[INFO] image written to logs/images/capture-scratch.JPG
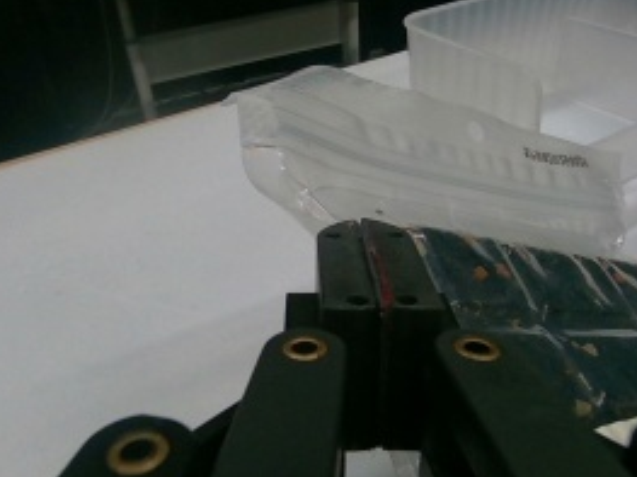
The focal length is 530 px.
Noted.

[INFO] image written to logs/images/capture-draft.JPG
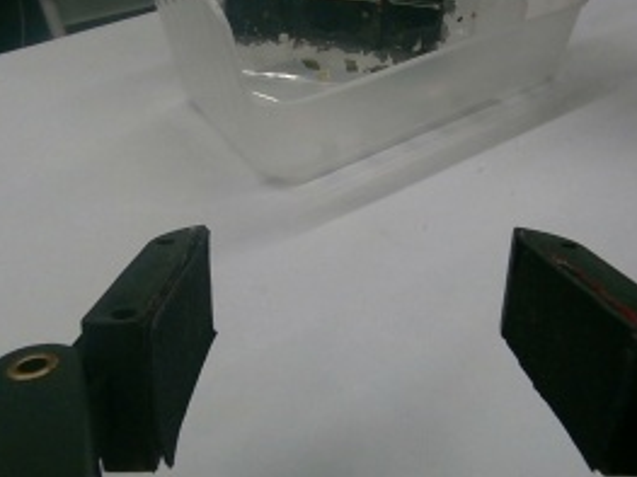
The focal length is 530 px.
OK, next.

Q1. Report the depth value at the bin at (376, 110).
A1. approx. 10.6 inches

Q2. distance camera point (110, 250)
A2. approx. 9.5 inches

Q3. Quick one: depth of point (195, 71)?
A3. approx. 11.9 inches

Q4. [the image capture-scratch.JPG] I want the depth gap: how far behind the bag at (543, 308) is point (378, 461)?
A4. approx. 3.8 inches

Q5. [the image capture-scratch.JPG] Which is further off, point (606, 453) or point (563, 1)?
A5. point (563, 1)

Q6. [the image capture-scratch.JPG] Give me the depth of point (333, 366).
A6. approx. 2.6 inches

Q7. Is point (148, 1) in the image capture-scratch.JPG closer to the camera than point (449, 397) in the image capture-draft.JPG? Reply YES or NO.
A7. NO

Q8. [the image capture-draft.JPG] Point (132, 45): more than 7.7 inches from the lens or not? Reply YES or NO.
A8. YES

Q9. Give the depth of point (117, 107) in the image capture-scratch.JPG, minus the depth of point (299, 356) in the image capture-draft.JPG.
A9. 60.2 inches

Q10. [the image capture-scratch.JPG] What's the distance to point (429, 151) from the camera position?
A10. approx. 6.2 inches

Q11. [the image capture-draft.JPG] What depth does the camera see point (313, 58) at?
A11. approx. 13.4 inches

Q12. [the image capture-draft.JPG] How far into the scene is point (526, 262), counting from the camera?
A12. approx. 3.7 inches

